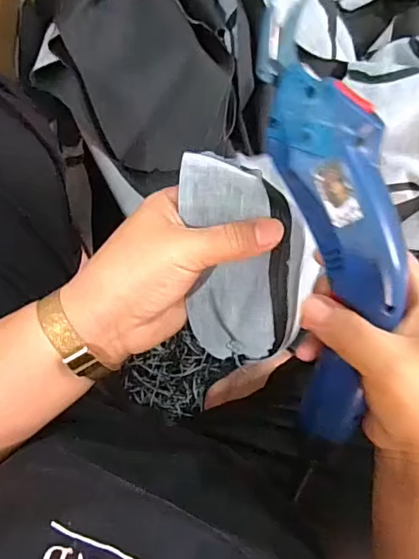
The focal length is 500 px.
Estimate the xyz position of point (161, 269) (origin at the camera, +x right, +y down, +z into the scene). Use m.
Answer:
(-0.025, -0.004, 0.266)

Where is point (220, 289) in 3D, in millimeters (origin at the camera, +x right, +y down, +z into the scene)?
(7, 7, 306)

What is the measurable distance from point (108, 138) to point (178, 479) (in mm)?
346

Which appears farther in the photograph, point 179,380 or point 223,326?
point 179,380

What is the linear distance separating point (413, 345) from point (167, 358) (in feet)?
1.66

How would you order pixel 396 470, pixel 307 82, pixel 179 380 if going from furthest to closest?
1. pixel 179 380
2. pixel 396 470
3. pixel 307 82

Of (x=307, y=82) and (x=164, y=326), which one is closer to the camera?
(x=307, y=82)

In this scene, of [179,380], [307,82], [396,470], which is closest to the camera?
[307,82]

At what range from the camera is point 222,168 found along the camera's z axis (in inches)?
11.66

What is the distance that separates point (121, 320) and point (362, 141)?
153 mm

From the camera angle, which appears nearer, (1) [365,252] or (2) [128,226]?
(1) [365,252]

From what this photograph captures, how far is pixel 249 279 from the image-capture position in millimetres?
299

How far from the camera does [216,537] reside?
247 mm

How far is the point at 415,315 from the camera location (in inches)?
10.43

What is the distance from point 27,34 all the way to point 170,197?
20.92 inches

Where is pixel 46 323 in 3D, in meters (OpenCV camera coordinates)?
(-0.090, 0.026, 0.273)

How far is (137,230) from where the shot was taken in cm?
28.3

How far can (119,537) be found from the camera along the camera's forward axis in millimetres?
225

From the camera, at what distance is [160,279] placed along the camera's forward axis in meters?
0.27

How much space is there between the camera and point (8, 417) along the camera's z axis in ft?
0.89

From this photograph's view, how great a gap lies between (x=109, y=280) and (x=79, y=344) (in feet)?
0.13

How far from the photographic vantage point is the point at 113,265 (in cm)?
27.4
